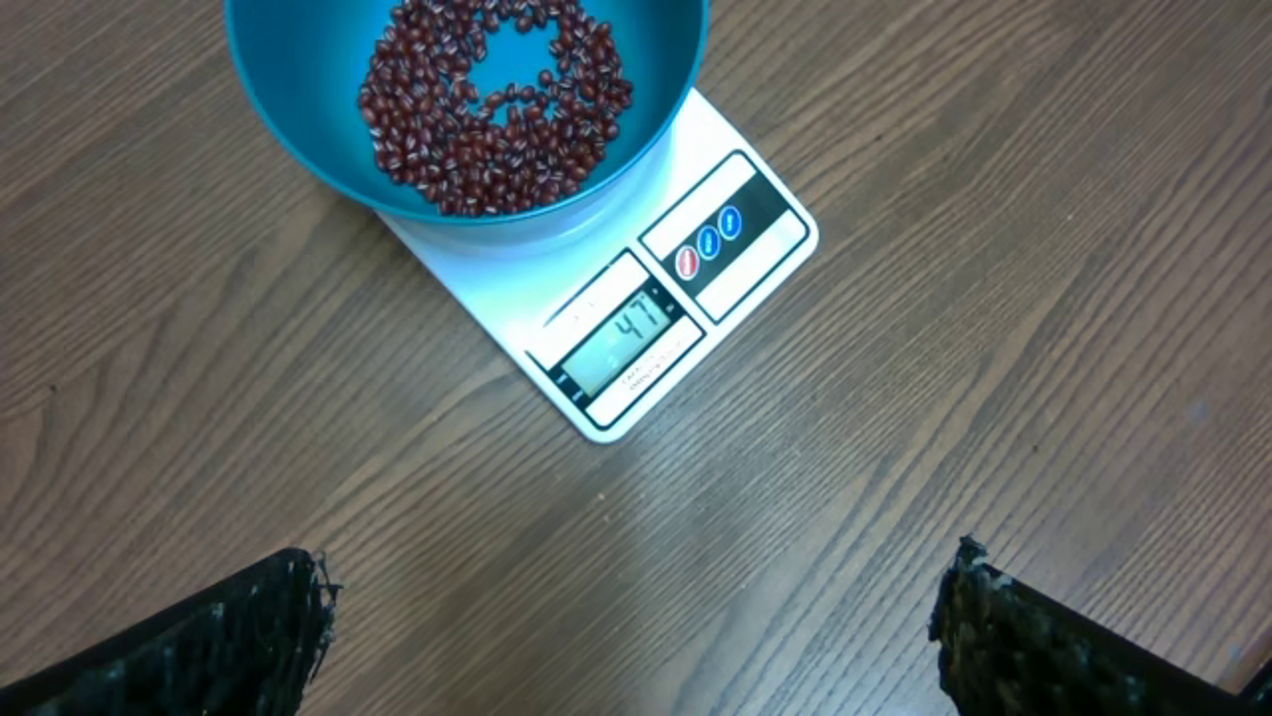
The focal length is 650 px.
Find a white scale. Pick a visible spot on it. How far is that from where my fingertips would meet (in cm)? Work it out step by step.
Where the fingertips would meet: at (631, 588), depth ≈ 9.5 cm
White scale: at (607, 287), depth ≈ 29.9 cm
Ahead = object depth − fingertip depth = 29.9 − 9.5 = 20.4 cm
Right of the fingertips ≈ -1.3 cm
Down from the fingertips ≈ -6.7 cm
Straight-line distance = √(ahead² + right² + down²) = √(20.4² + (-1.3)² + (-6.7)²) = 21.5 cm
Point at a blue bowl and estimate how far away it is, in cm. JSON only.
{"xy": [303, 40], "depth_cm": 25.1}
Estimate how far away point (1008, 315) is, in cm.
33.3
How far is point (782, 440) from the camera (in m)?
0.318
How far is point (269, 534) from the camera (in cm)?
29.6
